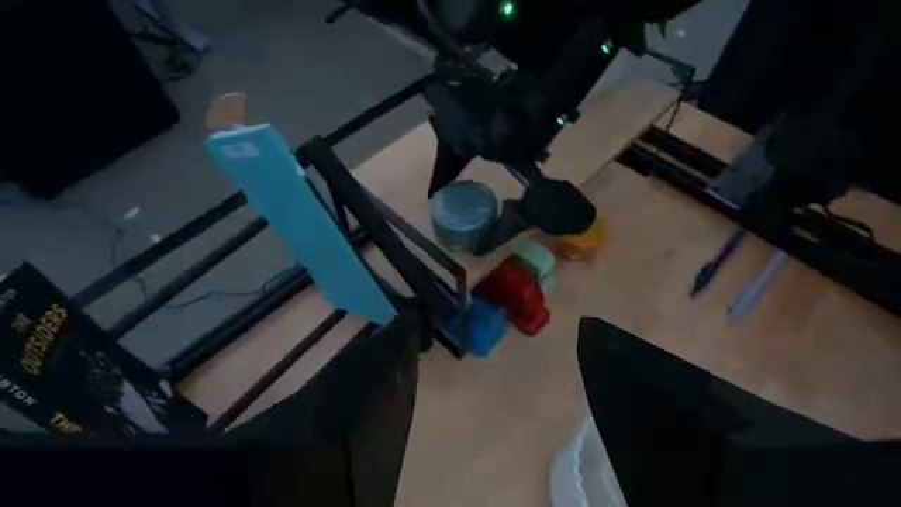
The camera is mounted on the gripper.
What's the straight-line gap from fingertip to the upright blue book at pixel (294, 211) in centimeters? 32.8 centimeters
